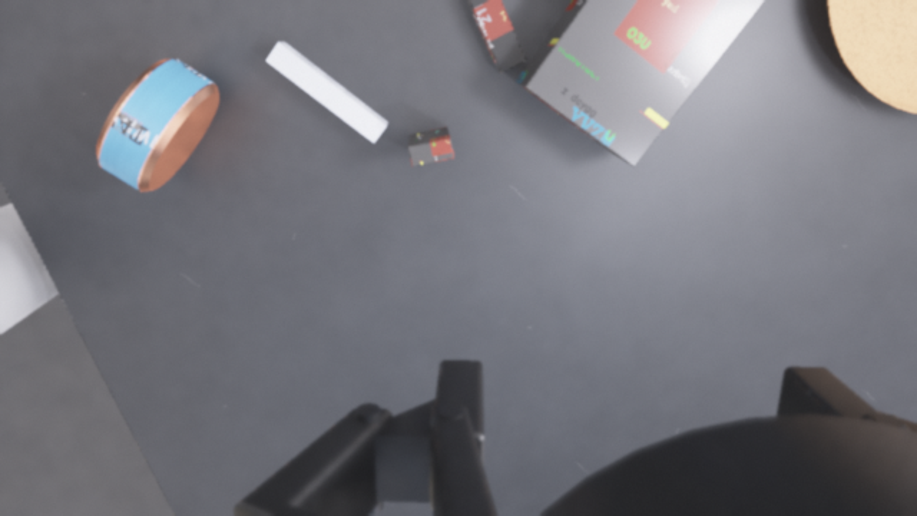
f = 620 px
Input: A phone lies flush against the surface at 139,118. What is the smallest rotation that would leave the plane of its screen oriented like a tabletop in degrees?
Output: 15
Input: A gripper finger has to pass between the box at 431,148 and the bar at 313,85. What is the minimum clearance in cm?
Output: 1.8
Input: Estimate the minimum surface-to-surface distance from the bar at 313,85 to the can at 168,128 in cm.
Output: 3.7
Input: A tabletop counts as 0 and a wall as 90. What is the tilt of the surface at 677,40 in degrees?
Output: 0
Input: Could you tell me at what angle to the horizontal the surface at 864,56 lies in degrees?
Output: 28
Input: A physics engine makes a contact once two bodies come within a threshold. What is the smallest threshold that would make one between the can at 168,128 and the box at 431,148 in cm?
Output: 12.8
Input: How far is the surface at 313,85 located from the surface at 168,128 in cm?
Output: 10.0
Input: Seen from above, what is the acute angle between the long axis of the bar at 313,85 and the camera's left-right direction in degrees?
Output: 39
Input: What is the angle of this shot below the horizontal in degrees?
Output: 70
